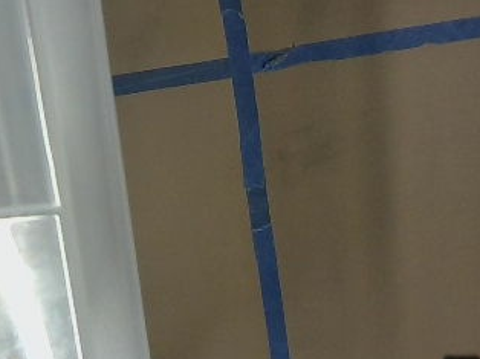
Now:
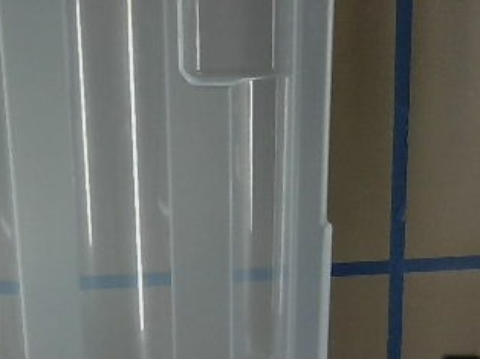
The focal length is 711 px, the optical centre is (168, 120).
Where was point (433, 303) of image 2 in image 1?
out of view
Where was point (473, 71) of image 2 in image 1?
out of view
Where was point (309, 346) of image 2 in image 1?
out of view
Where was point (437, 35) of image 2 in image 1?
out of view
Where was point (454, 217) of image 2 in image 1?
out of view
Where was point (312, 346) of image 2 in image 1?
out of view
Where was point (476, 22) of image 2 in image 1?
out of view
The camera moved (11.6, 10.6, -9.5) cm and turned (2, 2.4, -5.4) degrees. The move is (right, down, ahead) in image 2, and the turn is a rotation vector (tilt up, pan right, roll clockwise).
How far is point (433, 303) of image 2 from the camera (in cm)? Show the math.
Same point in image 1: out of view, so can't triangulate
Depth ~ 49.3 cm
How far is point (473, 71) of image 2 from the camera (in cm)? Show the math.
Same point in image 1: out of view, so can't triangulate
Depth ~ 45.4 cm
